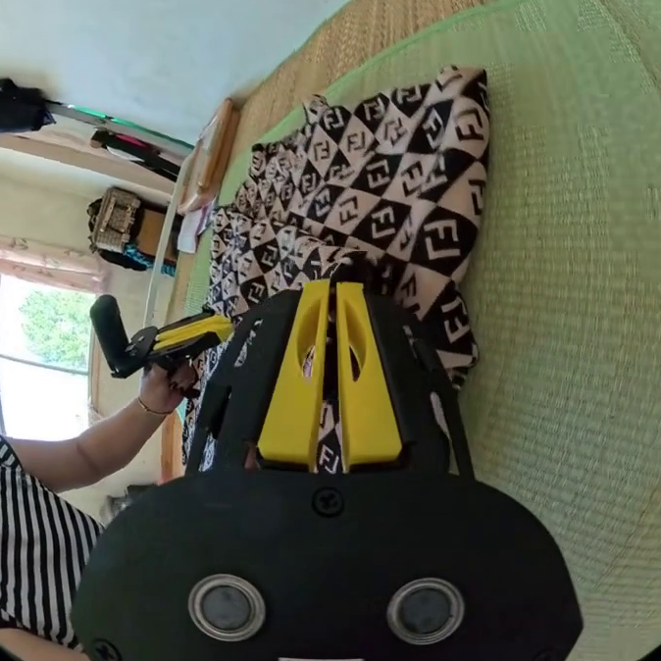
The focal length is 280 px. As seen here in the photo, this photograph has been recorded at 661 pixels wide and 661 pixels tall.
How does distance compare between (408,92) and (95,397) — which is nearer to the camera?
(408,92)

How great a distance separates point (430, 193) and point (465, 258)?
43 millimetres

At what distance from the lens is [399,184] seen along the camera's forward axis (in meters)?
0.179

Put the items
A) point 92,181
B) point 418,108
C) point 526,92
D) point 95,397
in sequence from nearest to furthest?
point 526,92 < point 418,108 < point 92,181 < point 95,397

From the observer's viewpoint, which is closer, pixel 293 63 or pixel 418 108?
pixel 418 108

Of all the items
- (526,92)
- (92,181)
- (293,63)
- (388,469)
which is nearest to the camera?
(388,469)

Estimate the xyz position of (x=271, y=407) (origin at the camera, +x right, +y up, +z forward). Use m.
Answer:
(-0.016, -0.021, 0.072)

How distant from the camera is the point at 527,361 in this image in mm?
123

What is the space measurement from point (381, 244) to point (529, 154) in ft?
0.386

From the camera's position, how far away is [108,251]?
1778 millimetres

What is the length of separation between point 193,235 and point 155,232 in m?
1.661

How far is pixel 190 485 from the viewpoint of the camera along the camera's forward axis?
0.050 m

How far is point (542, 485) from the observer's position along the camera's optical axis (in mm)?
106

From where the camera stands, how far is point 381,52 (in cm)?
20.2

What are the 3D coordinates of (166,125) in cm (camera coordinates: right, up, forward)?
(-60.9, 72.3, 71.2)

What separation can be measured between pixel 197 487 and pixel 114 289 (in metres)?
2.980

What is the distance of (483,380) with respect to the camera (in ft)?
0.460

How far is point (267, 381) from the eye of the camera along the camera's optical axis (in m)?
0.078

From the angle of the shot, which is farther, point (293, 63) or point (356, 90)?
point (293, 63)

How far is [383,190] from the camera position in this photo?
0.624ft

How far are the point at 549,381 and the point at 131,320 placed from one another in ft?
10.052

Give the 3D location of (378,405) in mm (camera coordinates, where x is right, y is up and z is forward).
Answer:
(13, -21, 74)

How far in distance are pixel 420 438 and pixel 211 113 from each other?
3.248ft
